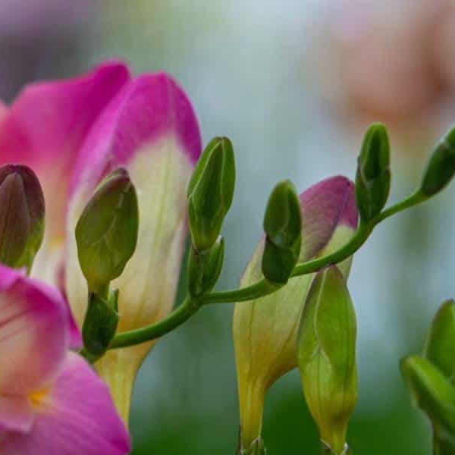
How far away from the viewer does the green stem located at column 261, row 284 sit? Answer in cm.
21.2 cm

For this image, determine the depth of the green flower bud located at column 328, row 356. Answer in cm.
21.3 cm

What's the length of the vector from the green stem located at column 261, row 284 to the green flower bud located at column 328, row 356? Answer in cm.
1.1 cm

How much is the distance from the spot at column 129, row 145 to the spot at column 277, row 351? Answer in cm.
3.0 cm

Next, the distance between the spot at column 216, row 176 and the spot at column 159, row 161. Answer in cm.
1.8 cm

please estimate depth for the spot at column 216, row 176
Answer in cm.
21.1 cm

